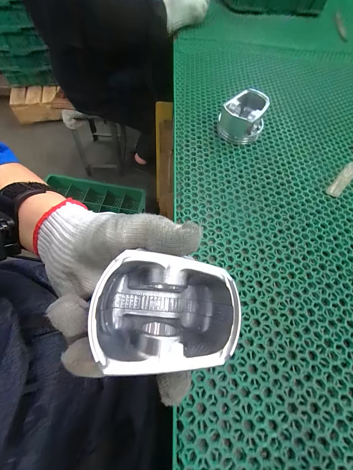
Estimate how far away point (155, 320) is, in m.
0.097
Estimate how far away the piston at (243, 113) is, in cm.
34.1
